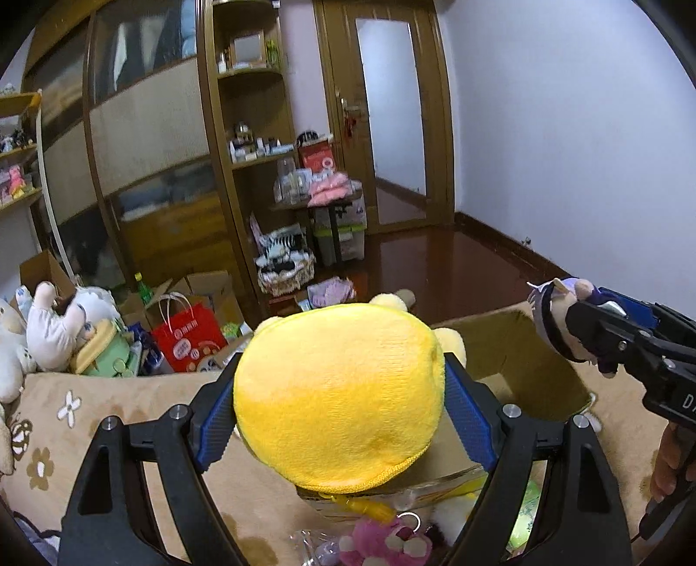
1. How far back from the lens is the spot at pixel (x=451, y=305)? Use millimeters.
1137
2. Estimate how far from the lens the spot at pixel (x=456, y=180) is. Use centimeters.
180.7
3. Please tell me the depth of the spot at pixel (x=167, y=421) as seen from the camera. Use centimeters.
6.1
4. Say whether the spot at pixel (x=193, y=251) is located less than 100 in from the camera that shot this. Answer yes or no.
yes
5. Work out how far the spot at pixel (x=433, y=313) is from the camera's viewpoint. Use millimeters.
1102
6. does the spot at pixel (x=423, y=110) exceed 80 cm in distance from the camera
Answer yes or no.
yes
